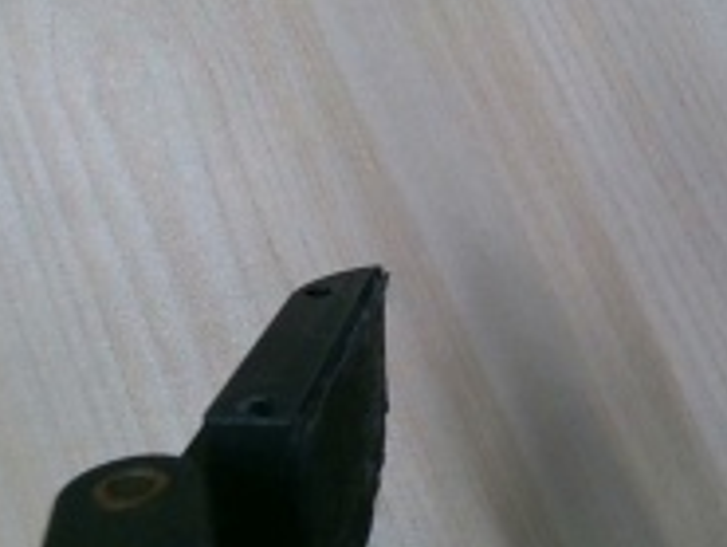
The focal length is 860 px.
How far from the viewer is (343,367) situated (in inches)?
3.27

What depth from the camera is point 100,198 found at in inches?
5.98

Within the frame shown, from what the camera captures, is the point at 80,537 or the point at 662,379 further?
the point at 662,379

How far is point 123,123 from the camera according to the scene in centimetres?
15.3

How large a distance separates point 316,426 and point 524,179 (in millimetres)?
78

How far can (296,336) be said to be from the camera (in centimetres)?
8.6

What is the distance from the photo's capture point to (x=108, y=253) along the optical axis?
151 millimetres

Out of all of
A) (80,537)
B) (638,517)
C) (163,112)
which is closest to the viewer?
(80,537)

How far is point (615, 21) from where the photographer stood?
139 millimetres

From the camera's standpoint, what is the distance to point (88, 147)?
15.3 cm

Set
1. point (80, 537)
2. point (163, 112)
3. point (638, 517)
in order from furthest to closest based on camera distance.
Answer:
point (163, 112), point (638, 517), point (80, 537)

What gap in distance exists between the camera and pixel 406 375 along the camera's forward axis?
0.140 metres

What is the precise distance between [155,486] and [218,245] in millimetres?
80

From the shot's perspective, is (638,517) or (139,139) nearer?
(638,517)

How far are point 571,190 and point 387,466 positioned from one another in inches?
2.13

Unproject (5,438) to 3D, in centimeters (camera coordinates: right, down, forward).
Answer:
(-5.7, 2.7, 15.0)

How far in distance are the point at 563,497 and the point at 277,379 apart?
0.073m

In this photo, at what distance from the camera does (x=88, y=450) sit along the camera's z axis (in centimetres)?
14.8

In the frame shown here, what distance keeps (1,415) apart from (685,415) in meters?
0.111

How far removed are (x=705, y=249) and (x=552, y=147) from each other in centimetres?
3.0

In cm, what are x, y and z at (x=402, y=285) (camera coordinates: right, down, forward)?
(0.7, 0.2, 14.2)

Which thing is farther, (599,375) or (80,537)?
(599,375)

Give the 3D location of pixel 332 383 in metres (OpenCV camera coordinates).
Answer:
(-0.003, 0.010, 0.079)
